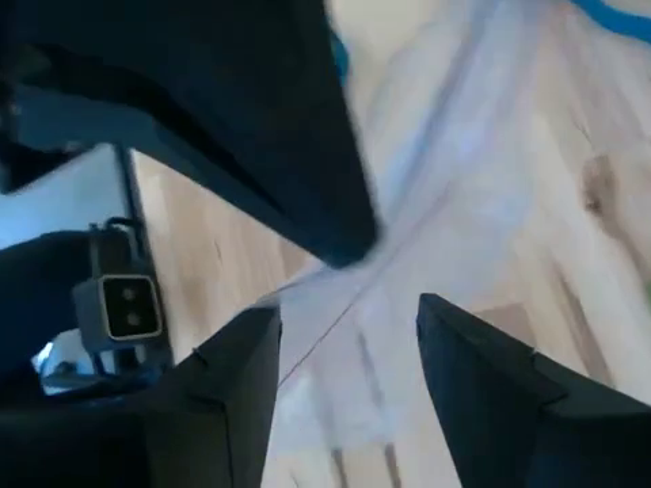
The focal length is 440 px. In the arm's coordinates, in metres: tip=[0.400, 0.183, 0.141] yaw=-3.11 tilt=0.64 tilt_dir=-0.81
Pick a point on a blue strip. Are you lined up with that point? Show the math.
Blue strip: pixel (640, 27)
Spot straight below the gripper: (456, 301)
Offset right in the image ≈ 0.091 m
Offset up in the image ≈ 0.134 m
Image right, in the arm's axes = (cos(yaw), sin(yaw)) = (cos(-3.11), sin(-3.11)) = (-1.000, -0.032)
Image up, in the arm's axes = (-sin(yaw), cos(yaw)) = (0.032, -1.000)
Move = offset right × image right + offset up × image up = 0.091 × (-1.000, -0.032) + 0.134 × (0.032, -1.000) = (-0.087, -0.137) m
Target = tip + move = (0.400, 0.183) + (-0.087, -0.137) = (0.313, 0.046) m
Length of the move = √((-0.087)² + (-0.137)²) = 0.162 m
Lined up (within 0.02 m)? 0.162 ≥ 0.02, so no
